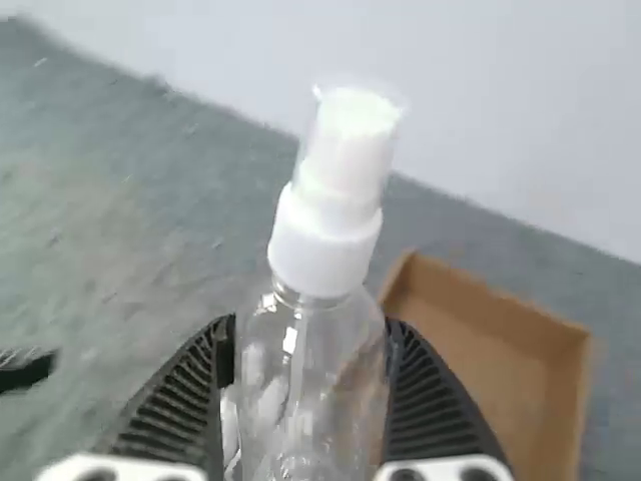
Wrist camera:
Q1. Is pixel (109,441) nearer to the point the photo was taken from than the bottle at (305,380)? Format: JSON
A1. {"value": true}

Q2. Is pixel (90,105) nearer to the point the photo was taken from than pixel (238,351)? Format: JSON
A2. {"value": false}

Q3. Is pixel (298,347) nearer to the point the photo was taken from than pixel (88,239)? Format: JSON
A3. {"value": true}

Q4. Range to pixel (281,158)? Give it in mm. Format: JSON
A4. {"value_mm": 540}

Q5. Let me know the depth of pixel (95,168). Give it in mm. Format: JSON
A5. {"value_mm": 480}

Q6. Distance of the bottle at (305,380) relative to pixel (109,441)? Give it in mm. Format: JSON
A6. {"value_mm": 51}

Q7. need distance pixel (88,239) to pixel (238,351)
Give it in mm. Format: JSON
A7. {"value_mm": 364}

